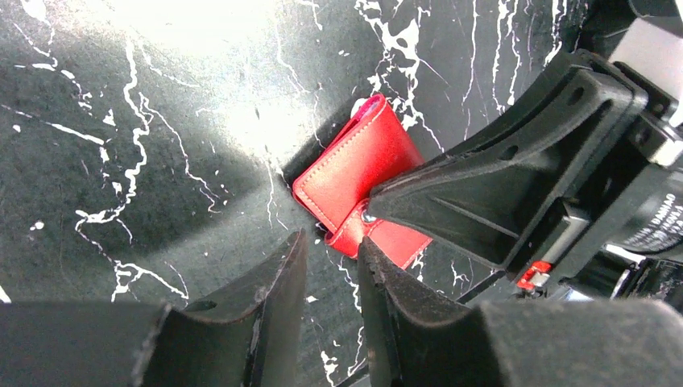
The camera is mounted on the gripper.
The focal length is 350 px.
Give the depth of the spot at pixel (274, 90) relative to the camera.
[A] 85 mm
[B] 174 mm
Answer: B
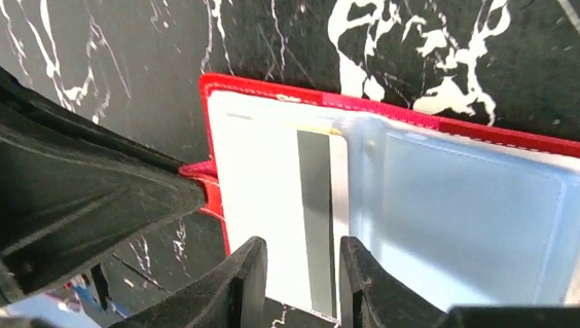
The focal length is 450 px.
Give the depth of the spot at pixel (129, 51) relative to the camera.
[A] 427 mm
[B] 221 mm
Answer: B
